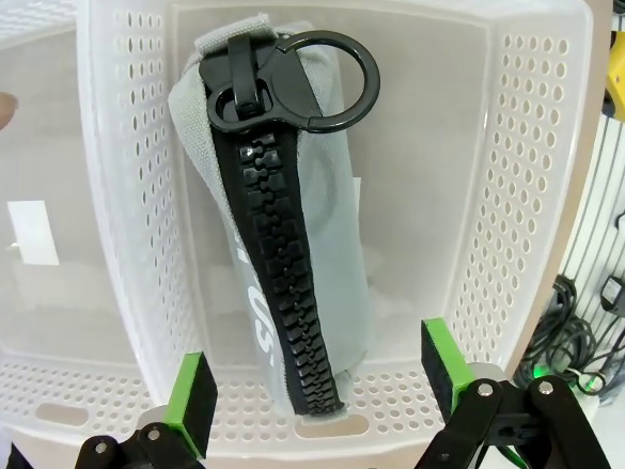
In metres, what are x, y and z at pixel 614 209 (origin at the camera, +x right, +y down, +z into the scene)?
(0.413, -0.033, 0.415)

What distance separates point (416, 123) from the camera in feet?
0.71

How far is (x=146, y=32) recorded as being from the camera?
0.15 m

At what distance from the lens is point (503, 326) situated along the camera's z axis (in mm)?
212

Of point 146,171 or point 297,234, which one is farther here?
point 146,171

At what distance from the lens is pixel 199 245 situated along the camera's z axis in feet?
0.79

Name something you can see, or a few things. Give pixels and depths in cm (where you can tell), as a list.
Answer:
- grey pouch (336, 261)
- larger basket (538, 133): 17.5 cm

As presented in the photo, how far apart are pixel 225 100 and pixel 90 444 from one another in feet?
0.39

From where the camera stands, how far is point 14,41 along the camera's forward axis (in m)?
0.16

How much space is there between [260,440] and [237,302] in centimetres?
9.9

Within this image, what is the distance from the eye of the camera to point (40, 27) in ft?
0.51

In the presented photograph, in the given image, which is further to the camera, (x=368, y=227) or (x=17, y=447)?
(x=17, y=447)

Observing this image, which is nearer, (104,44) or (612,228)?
(104,44)

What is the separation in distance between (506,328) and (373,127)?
14.3 cm

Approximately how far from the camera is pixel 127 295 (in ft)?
0.55

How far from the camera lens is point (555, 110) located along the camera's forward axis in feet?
0.52

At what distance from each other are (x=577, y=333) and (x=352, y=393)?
413mm

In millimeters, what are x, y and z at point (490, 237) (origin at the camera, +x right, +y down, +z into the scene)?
(114, 2, 230)
